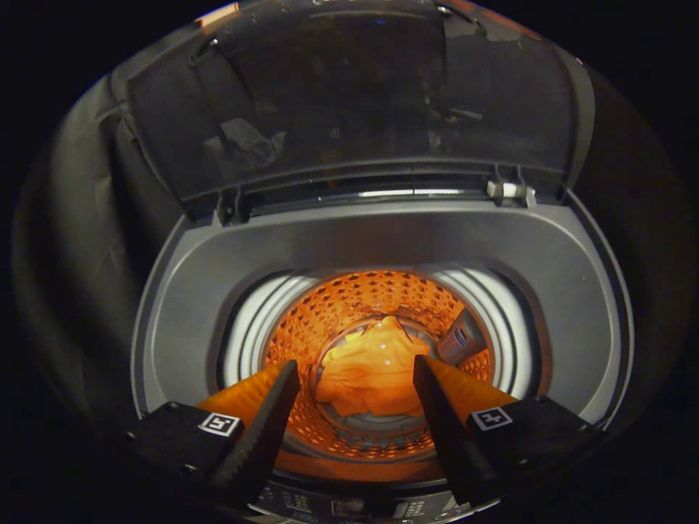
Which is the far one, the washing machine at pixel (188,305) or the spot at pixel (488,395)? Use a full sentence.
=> When the washing machine at pixel (188,305) and the spot at pixel (488,395) are compared by camera distance, the farther is the washing machine at pixel (188,305).
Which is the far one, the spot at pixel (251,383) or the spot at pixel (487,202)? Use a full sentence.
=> When the spot at pixel (251,383) and the spot at pixel (487,202) are compared by camera distance, the farther is the spot at pixel (487,202).
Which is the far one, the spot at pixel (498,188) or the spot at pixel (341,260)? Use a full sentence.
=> When the spot at pixel (498,188) and the spot at pixel (341,260) are compared by camera distance, the farther is the spot at pixel (341,260).
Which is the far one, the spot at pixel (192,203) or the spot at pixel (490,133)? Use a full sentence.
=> When the spot at pixel (192,203) and the spot at pixel (490,133) are compared by camera distance, the farther is the spot at pixel (192,203).
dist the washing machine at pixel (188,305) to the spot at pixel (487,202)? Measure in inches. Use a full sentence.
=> A string stretched from the washing machine at pixel (188,305) to the spot at pixel (487,202) would measure 9.4 inches.
